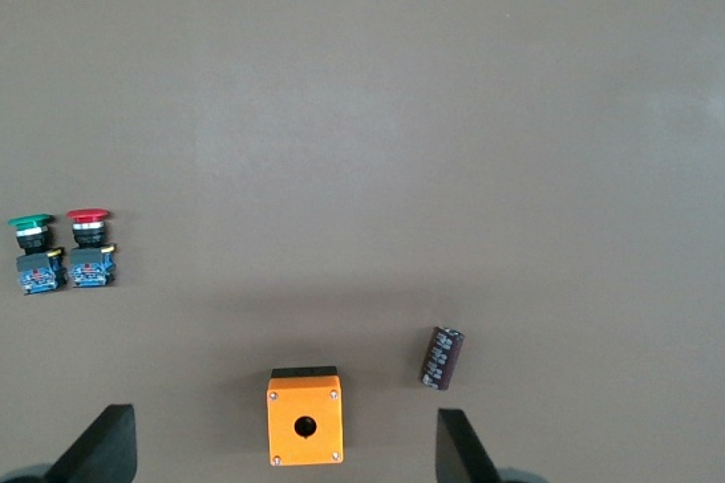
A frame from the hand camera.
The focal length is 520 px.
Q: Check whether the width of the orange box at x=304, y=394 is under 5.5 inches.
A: Yes.
